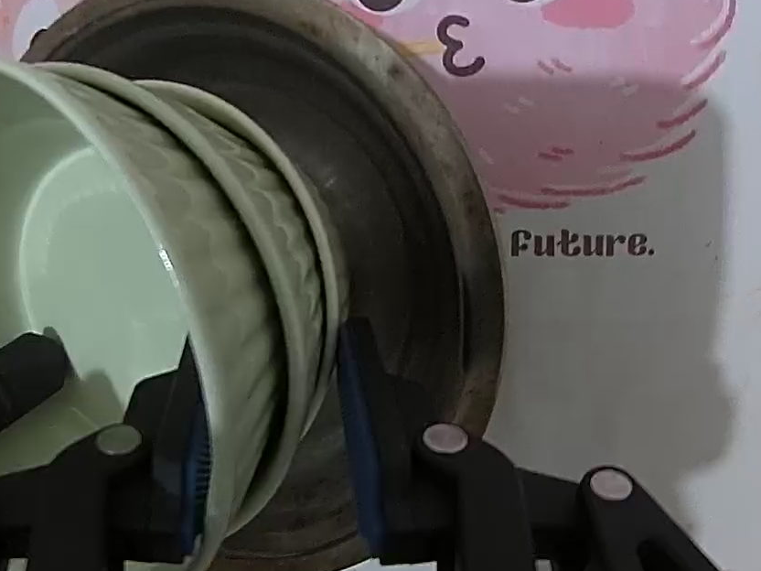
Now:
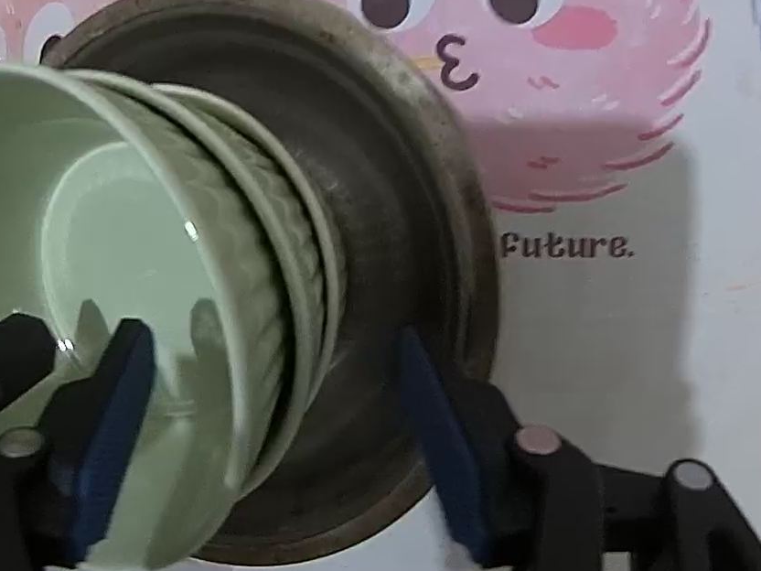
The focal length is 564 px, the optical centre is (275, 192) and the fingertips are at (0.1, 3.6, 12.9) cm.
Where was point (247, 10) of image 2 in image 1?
[224, 0]
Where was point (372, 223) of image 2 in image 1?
[374, 221]
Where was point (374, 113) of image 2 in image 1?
[366, 107]
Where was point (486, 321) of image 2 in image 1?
[488, 328]
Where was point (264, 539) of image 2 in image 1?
[262, 555]
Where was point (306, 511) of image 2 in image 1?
[306, 526]
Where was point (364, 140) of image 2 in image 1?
[359, 134]
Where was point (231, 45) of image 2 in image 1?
[212, 36]
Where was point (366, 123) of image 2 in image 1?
[359, 117]
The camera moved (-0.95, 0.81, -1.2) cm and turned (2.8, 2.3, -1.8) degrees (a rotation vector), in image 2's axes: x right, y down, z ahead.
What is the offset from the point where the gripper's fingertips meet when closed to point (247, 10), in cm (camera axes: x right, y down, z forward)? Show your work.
Same point in image 1: (224, 0)
Lens distortion: small
With the camera's turn undone = (224, 0) rotated by (-2.8, -2.3, 1.8) degrees = (208, 28)
Parallax in x = 208 − 247 = -39 px
Pixels from centre = 208 − 275 = -67 px
Depth = (focal length × move right − pixels from centre × move ahead) ÷ parallax = (564 × (-0.95) − (-67) × (-1.2)) ÷ (-39) = (-535.8 − 80.4) ÷ (-39) = -616.2 ÷ (-39) = 15.8 cm
Right of the camera ≈ -0.8 cm
Down from the camera ≈ -5.3 cm
Offset = (right, down, depth) − fingertips = (-0.8, -5.3, 15.8) − (0.1, 3.6, 12.9) = (-0.9, -8.9, 2.9) cm
Would the fingertips close on that exact spot? no
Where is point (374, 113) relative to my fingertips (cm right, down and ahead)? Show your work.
Same point in image 1: (366, 107)
Lens distortion: small
With the camera's turn undone = (366, 107) rotated by (-2.8, -2.3, 1.8) degrees = (345, 138)
Parallax in x = 345 − 374 = -29 px
Pixels from centre = 345 − 275 = 70 px
Depth = (focal length × move right − pixels from centre × move ahead) ÷ parallax = (564 × (-0.95) − 70 × (-1.2)) ÷ (-29) = (-535.8 − (-84)) ÷ (-29) = -451.8 ÷ (-29) = 15.6 cm
Right of the camera = (x − centre x) × depth ÷ focal length = (374 − 275) × 15.6 ÷ 564 = 2.7 cm
Down from the camera = (y − centre y) × depth ÷ focal length = (113 − 192) × 15.6 ÷ 564 = -2.2 cm
Offset = (right, down, depth) − fingertips = (2.7, -2.2, 15.6) − (0.1, 3.6, 12.9) = (2.6, -5.8, 2.7) cm
Would the fingertips close on that exact spot? no
